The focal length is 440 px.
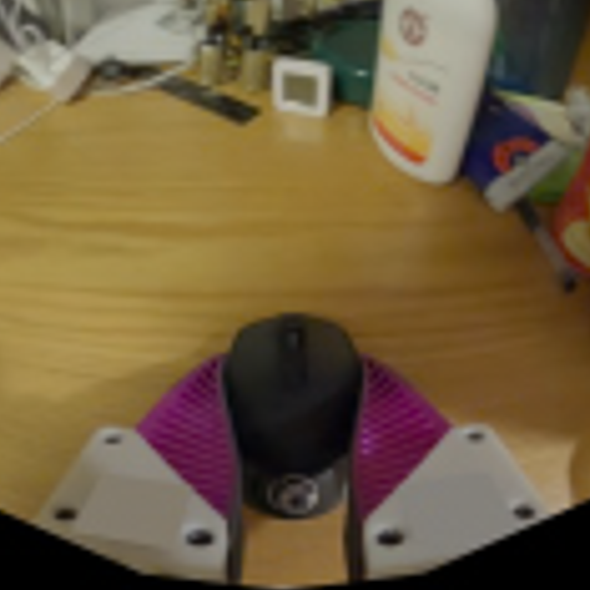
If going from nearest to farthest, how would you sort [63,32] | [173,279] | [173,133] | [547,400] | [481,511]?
[481,511] → [547,400] → [173,279] → [173,133] → [63,32]

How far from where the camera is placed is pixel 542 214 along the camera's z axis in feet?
0.874

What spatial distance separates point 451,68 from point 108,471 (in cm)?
24.2

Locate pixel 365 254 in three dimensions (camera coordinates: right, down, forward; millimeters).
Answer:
(41, -23, 255)

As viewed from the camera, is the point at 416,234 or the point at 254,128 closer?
the point at 416,234

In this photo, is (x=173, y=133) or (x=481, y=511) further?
(x=173, y=133)

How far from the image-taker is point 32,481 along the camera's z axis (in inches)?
6.91

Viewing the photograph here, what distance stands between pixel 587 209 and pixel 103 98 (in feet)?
1.302

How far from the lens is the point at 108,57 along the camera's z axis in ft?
1.132

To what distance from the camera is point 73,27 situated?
365mm

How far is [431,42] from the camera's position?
0.206m

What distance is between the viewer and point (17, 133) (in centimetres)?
32.1

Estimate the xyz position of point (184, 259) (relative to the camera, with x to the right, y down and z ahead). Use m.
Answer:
(-0.064, -0.019, 0.252)

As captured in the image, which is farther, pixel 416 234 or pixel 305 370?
pixel 416 234

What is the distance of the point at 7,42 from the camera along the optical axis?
0.314m

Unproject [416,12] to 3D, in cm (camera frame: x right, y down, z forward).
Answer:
(6.9, -15.1, 20.0)

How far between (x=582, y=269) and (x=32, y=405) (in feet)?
1.070

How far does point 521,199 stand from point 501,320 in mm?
95

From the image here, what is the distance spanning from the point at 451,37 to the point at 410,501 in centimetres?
21.8

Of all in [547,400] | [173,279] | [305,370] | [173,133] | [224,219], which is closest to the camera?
[305,370]

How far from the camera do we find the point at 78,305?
0.765ft

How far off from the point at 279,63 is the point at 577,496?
0.349m

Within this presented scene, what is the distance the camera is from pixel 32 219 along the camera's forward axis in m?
0.267
